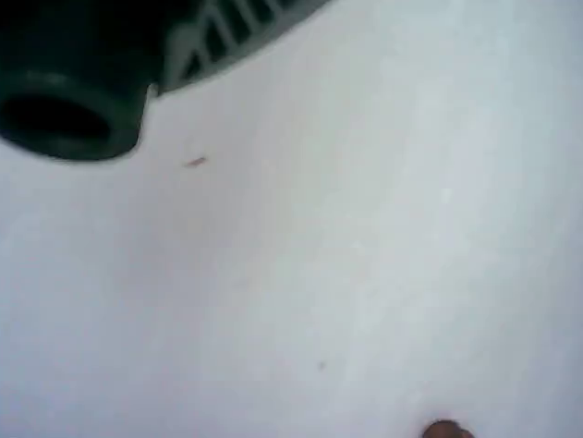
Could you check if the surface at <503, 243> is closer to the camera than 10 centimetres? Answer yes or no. No.
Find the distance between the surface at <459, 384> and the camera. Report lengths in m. 0.253 metres or so.
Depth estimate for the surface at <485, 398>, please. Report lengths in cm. That's 24.9 centimetres.
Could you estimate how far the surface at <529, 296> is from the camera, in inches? I'd estimate 10.1 inches.
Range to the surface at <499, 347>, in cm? The surface at <499, 347> sits about 25.4 centimetres away.
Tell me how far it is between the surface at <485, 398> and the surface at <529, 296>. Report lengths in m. Roughly 0.066 metres in a straight line.
